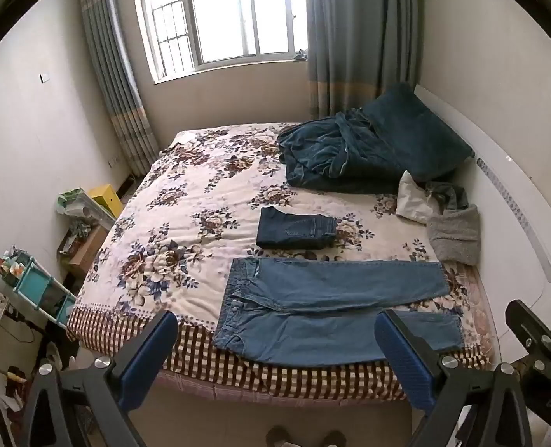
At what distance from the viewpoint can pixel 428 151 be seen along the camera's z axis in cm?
101.0

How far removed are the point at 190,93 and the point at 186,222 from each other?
1.499 meters

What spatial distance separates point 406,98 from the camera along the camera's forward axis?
1159 millimetres

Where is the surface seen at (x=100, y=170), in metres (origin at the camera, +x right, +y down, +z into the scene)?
(-1.779, -0.582, 1.897)

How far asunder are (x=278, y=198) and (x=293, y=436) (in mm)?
1202

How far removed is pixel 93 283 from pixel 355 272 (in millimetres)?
1211

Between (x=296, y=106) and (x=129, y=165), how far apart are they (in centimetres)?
194.6

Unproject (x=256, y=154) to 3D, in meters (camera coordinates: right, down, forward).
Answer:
(-0.123, -0.455, 1.504)

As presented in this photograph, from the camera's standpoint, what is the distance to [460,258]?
0.805 meters

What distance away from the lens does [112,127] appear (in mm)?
1973

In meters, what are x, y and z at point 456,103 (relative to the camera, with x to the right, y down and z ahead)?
(1.116, -0.779, 1.006)

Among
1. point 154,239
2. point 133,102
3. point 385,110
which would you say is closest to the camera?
point 154,239

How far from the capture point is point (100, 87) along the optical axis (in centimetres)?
157.7

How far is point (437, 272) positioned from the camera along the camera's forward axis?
0.818 meters

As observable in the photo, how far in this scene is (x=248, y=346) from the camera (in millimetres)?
670

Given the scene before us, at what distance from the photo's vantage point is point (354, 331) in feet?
2.304

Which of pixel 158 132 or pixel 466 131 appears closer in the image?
pixel 466 131

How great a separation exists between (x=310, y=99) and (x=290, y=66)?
0.344 m

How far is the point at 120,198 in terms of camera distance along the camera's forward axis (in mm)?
2238

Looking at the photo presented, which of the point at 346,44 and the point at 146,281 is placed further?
the point at 346,44

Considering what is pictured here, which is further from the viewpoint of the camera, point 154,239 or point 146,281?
point 154,239

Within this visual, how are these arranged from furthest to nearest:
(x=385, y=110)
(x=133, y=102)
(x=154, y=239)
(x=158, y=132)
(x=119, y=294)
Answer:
(x=158, y=132) > (x=133, y=102) > (x=385, y=110) > (x=154, y=239) > (x=119, y=294)

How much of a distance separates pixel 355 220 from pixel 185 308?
2.678ft
